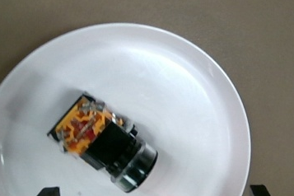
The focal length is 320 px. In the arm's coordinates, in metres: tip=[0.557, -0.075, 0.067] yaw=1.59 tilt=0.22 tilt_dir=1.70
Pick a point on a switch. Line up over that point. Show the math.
Switch: at (103, 141)
Spot straight below the gripper: (144, 163)
Error right in the picture ~ -0.026 m
Error up in the picture ~ 0.015 m
Picture right, in the arm's axes = (cos(yaw), sin(yaw)) = (cos(1.59), sin(1.59)) = (-0.019, 1.000)
Picture up, in the arm's axes = (-sin(yaw), cos(yaw)) = (-1.000, -0.019)
Move = error right * picture right + error up * picture up = -0.026 * (-0.019, 1.000) + 0.015 * (-1.000, -0.019) = (-0.015, -0.026) m
Goal = tip + move = (0.557, -0.075) + (-0.015, -0.026) = (0.542, -0.101) m
Length of the move = sqrt((-0.015)**2 + (-0.026)**2) = 0.030 m
Lined up before moving (within 0.02 m)? 0.030 >= 0.02, so no
